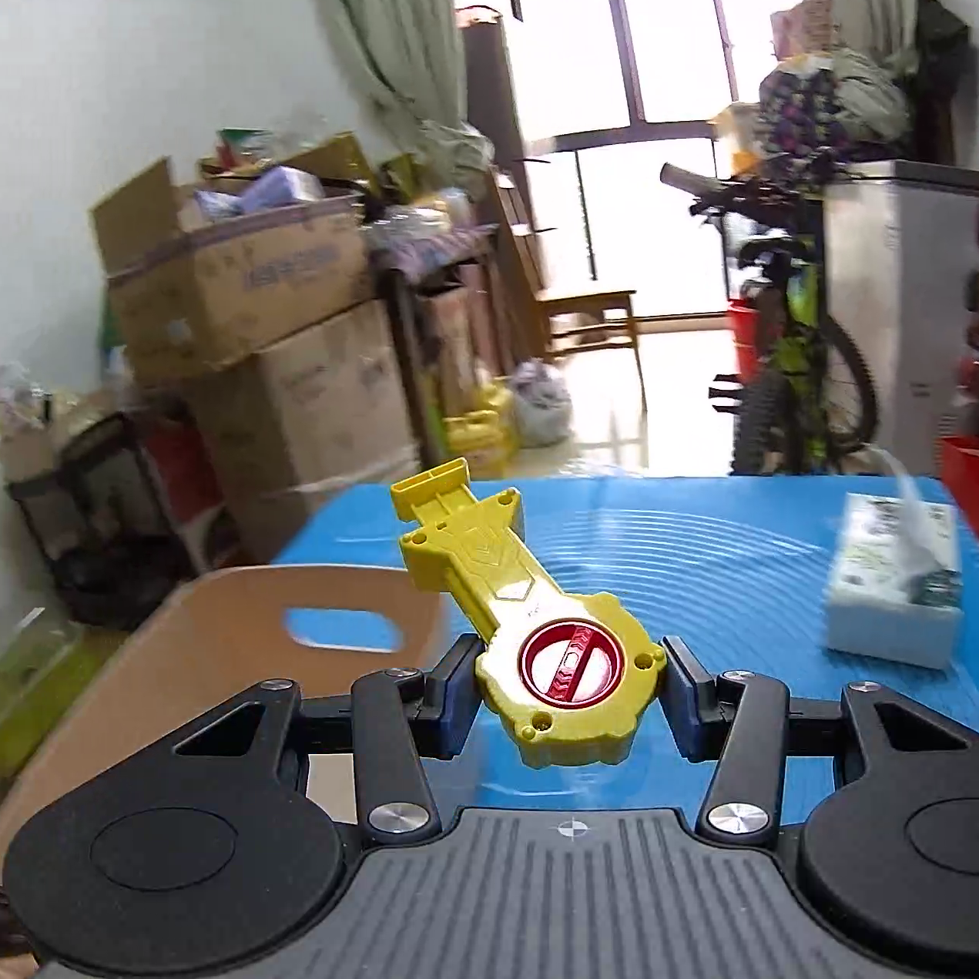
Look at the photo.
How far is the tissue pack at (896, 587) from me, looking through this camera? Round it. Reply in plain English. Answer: That's 0.31 metres.
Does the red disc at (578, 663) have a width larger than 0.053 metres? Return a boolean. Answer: False
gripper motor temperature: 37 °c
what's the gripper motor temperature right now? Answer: 37 °c
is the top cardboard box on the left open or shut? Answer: open
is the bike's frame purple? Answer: no, it's yellow-green
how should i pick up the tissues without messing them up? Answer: grip the pack gently by its sides so you don't crush it or tug the loose tissue.
